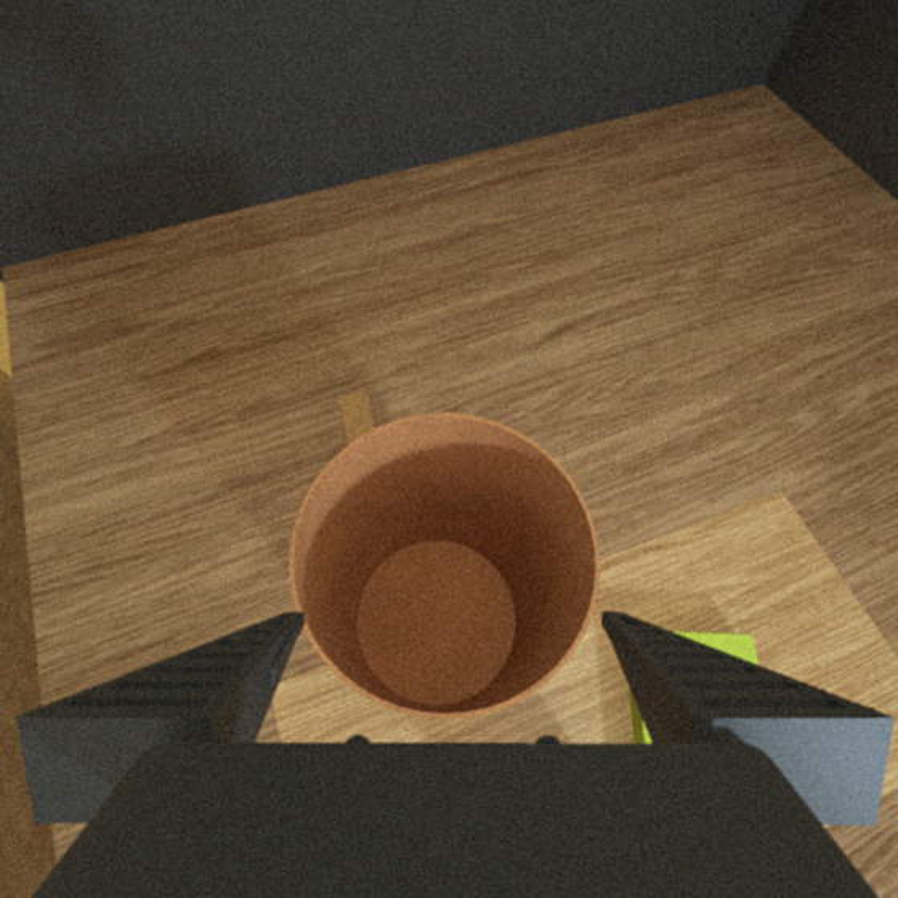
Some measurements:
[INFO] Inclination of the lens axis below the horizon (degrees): 63
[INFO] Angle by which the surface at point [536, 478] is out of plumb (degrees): 0
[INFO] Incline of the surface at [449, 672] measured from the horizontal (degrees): 0
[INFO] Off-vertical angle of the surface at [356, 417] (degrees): 90
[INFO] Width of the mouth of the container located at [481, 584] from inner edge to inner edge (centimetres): 13.0
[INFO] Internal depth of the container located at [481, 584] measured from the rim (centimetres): 18.5
